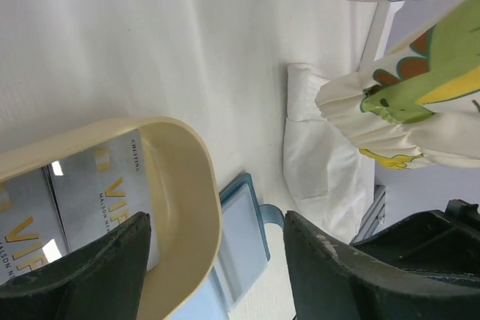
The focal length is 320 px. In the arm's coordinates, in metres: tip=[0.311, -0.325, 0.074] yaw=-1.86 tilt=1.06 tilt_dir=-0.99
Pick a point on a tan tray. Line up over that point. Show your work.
Tan tray: at (179, 166)
Where the gripper would land: (142, 199)
Gap right in the picture ≈ 0.016 m
Gap up in the picture ≈ 0.019 m
Picture right, in the arm's axes = (cos(yaw), sin(yaw)) = (cos(-1.86), sin(-1.86)) = (-0.285, -0.958)
Picture up, in the arm's axes = (-sin(yaw), cos(yaw)) = (0.958, -0.285)
Move = gap right * picture right + gap up * picture up = 0.016 * (-0.285, -0.958) + 0.019 * (0.958, -0.285) = (0.014, -0.021) m
New position = tip + move = (0.311, -0.325) + (0.014, -0.021) = (0.325, -0.346) m
Length of the move = sqrt(0.014^2 + (-0.021)^2) = 0.025 m
Lined up to begin with (within 0.02 m)? 0.025 >= 0.02, so no
